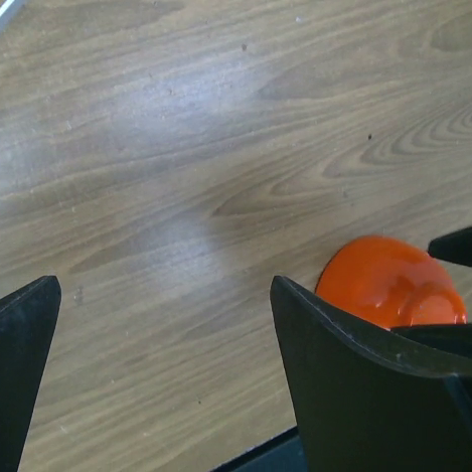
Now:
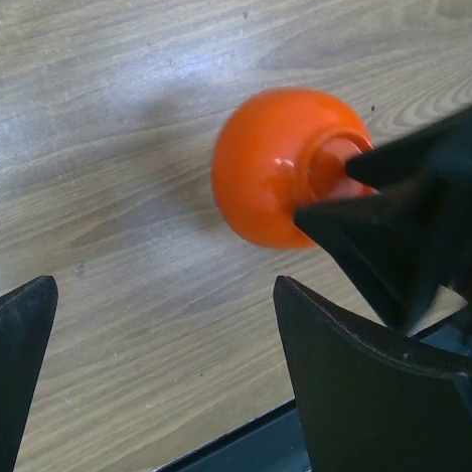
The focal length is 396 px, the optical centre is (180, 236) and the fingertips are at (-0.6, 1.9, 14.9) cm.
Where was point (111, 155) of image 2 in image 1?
[111, 183]
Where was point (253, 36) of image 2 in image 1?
[251, 68]
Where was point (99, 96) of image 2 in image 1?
[100, 125]
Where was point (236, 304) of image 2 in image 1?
[234, 330]
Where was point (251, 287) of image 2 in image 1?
[249, 313]
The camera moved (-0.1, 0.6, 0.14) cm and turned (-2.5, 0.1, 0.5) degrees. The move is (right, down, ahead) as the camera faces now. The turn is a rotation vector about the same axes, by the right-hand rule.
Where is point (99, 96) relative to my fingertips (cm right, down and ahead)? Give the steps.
In image 1: (100, 125)
Lens distortion: small
Corrected for the turn = (100, 125) rotated by (2.5, -0.1, -0.5) degrees = (97, 107)
Disparity in y = 107 - 96 = 11 px
Pixels from centre = 107 - 236 = -129 px
Depth = (focal length * move down - pixels from centre * move ahead) / disparity = (396 * 0.6 - (-129) * 0.14) / 11 = (237.6 - (-18.06)) / 11 = 255.66 / 11 = 23.2 cm
Right of the camera = (x - centre x) * depth / focal length = (99 - 180) * 23.2 / 396 = -4.7 cm
Down from the camera = (y - centre y) * depth / focal length = (96 - 236) * 23.2 / 396 = -8.2 cm
Offset = (right, down, depth) - fingertips = (-4.7, -8.2, 23.2) - (-0.6, 1.9, 14.9) = (-4.1, -10.1, 8.3) cm
Would the fingertips close on that exact spot? no
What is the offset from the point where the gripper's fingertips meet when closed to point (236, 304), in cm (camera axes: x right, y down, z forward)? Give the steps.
In image 1: (234, 330)
Lens distortion: small
Corrected for the turn = (234, 330) rotated by (2.5, -0.1, -0.5) degrees = (234, 311)
Disparity in y = 311 - 304 = 7 px, too small to triangulate
Depth ≈ 28.3 cm
Right of the camera = (x - centre x) * depth / focal length = (236 - 180) * 28.3 / 396 = 4.0 cm
Down from the camera = (y - centre y) * depth / focal length = (304 - 236) * 28.3 / 396 = 4.9 cm
Offset = (right, down, depth) - fingertips = (4.0, 4.9, 28.3) - (-0.6, 1.9, 14.9) = (4.6, 3.0, 13.4) cm
Would the fingertips close on that exact spot? no
